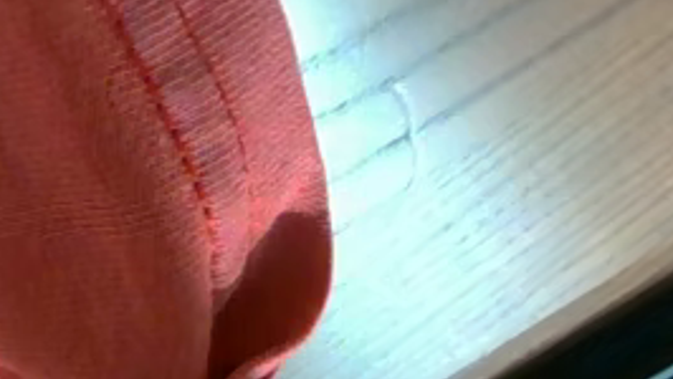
[request] Compute the norm of the vector from point x=375, y=140 to point x=530, y=173. (Unit: cm)
[reply] 5
[request] Need depth of point x=388, y=142 from the camera. (Unit: cm)
[reply] 17
[request] Which has more distance from the camera: point x=608, y=367 or point x=461, y=281?
[reply] point x=608, y=367
[request] What's the 3D distance point x=608, y=367 to point x=431, y=258? (Unit: cm)
[reply] 9
[request] Measure point x=388, y=142 to point x=363, y=24, straight line. (Unit: cm)
[reply] 3
